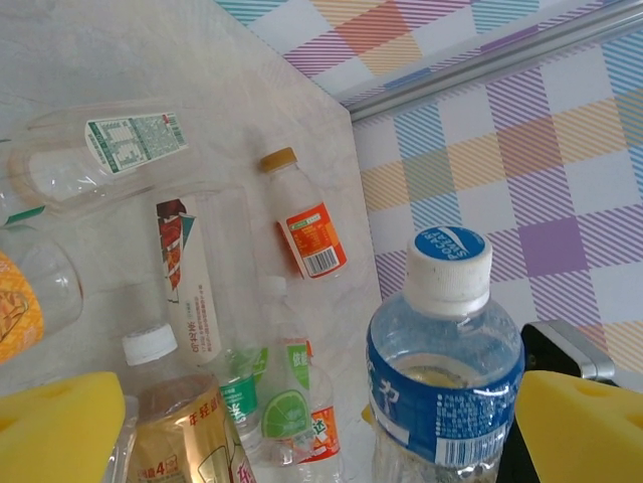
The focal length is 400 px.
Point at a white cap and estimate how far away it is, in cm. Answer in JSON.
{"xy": [447, 270], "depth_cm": 14.4}
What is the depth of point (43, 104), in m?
0.251
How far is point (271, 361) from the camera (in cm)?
33.3
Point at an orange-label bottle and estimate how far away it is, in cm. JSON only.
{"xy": [309, 229], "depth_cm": 44.2}
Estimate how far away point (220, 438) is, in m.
0.242
